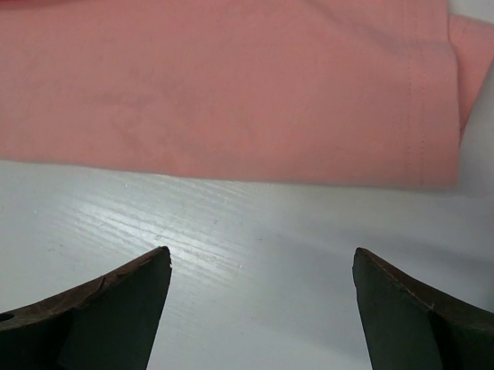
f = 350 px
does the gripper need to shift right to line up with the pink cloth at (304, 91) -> yes
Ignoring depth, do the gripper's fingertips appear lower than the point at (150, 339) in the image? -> no
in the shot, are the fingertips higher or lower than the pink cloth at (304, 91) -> lower
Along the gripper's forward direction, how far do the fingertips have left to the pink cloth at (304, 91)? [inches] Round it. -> 4
